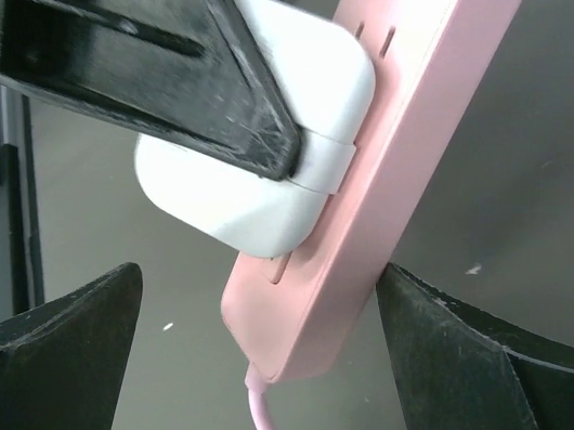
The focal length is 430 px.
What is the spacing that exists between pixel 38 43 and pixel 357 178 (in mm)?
92

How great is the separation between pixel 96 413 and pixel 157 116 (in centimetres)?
7.9

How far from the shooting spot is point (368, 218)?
0.118m

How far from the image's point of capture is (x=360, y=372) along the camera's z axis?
0.214 m

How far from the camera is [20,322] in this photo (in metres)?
0.091

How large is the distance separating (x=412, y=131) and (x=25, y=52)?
0.338 ft

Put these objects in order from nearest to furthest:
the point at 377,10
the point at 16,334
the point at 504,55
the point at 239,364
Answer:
the point at 16,334 → the point at 377,10 → the point at 504,55 → the point at 239,364

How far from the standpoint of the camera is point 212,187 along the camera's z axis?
4.56 inches

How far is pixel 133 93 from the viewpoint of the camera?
10.8 centimetres

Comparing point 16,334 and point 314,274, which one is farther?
point 314,274

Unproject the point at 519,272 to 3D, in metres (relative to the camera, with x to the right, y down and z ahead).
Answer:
(0.104, 0.026, 0.194)

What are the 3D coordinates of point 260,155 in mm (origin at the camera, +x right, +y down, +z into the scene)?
(-7, -14, 103)

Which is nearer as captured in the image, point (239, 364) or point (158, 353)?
point (239, 364)

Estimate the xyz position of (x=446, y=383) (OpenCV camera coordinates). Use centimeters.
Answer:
(3.6, 3.8, 9.6)

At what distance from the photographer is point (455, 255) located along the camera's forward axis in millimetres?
207

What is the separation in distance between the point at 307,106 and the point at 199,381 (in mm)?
205

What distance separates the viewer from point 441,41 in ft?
0.337

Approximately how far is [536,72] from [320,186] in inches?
6.52

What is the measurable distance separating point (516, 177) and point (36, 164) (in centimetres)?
39.6

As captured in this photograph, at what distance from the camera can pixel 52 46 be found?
11.0 cm

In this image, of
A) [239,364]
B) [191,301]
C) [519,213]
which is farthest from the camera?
[191,301]

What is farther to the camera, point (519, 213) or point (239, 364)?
point (239, 364)

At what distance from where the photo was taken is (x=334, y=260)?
4.67 inches
